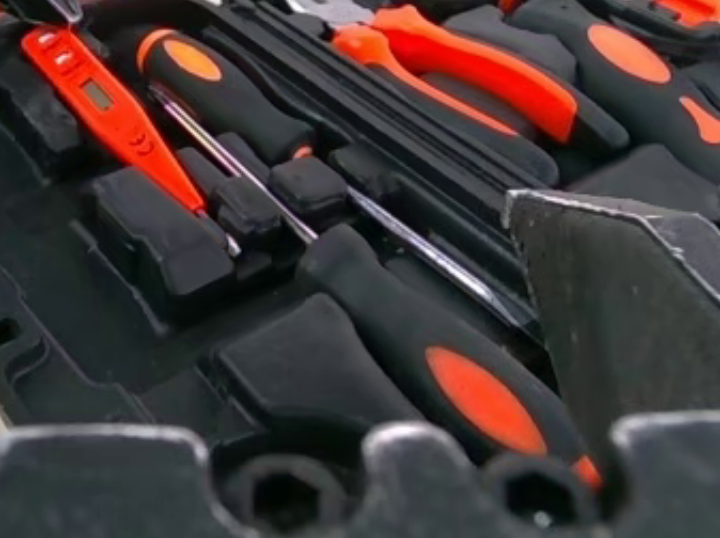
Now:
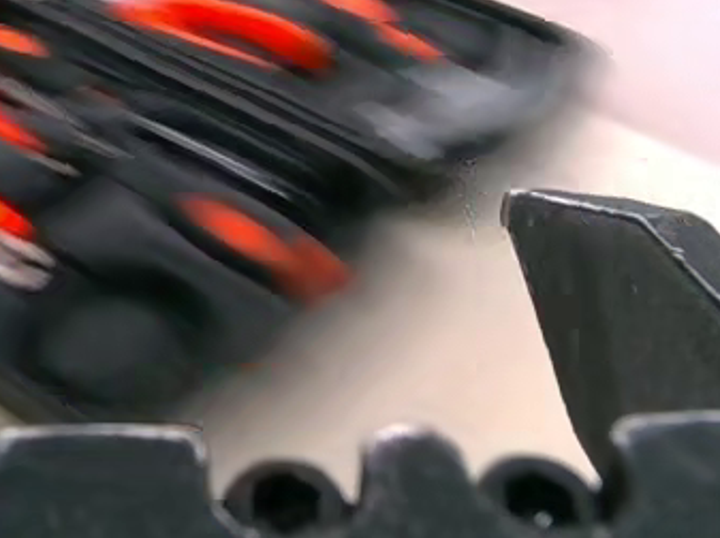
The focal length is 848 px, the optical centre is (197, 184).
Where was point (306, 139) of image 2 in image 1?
hidden
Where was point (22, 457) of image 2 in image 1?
on the gripper
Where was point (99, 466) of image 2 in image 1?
on the gripper
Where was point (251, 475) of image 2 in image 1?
on the gripper
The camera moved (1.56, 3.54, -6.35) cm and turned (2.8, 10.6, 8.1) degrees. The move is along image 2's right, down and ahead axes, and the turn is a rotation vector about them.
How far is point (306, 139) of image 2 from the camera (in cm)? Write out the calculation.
In image 1: hidden, so can't triangulate
Depth ≈ 29.4 cm
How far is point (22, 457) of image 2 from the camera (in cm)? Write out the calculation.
In image 1: it moves with the camera, so can't triangulate
Depth ≈ 5.3 cm
